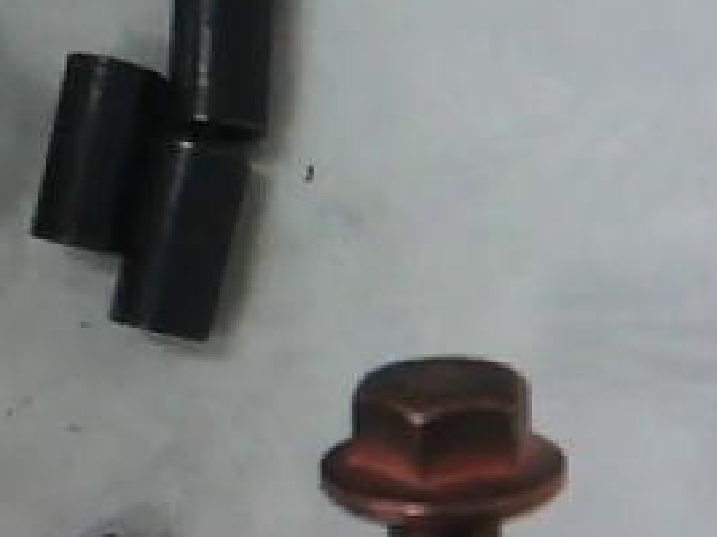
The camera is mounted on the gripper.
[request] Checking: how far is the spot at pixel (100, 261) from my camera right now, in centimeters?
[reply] 25.0
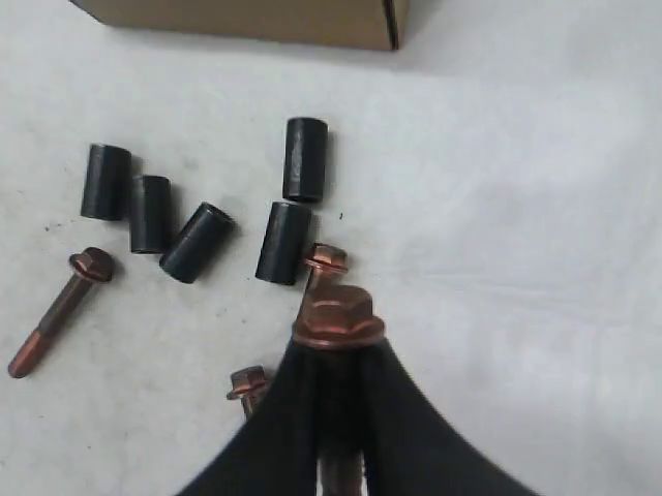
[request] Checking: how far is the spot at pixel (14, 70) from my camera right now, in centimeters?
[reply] 25.1
